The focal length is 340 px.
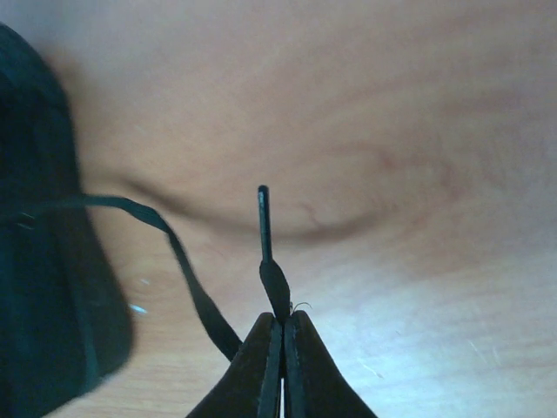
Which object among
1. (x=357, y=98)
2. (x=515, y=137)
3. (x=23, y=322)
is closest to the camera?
(x=515, y=137)

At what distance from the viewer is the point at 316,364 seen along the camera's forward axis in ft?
0.20

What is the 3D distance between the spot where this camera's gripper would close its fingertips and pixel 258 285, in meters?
0.09

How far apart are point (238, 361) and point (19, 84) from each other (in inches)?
8.97

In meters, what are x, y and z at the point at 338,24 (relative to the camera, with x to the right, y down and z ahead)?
(0.027, -0.084, 0.155)

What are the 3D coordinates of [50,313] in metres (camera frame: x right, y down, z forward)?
(-0.123, 0.056, 0.181)

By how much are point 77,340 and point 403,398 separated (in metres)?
0.17

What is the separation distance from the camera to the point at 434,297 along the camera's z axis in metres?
0.15

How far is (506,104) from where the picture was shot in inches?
5.19

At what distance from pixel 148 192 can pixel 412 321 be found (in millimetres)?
160

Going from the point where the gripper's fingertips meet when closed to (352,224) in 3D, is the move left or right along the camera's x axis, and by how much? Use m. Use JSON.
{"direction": "right", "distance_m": 0.033}

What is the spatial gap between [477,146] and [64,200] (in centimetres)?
22.6

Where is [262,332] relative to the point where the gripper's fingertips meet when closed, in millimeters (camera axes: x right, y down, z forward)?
(-5, -6, -19)

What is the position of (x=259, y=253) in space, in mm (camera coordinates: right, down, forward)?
(-10, 24, 178)

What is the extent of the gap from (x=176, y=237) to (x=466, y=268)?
15.0cm

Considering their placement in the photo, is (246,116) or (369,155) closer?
(369,155)

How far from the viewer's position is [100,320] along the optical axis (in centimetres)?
19.5

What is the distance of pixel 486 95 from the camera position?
13.4 centimetres

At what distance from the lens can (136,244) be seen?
0.693 feet

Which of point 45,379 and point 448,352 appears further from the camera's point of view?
point 45,379

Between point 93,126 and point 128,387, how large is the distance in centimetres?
17.2

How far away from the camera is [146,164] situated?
0.670 feet

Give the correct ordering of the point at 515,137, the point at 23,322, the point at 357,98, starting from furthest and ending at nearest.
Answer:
the point at 23,322 → the point at 357,98 → the point at 515,137

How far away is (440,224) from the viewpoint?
14.4 centimetres

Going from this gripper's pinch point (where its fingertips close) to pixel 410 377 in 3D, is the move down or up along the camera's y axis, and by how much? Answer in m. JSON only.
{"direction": "down", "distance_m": 0.042}

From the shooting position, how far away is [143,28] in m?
0.20
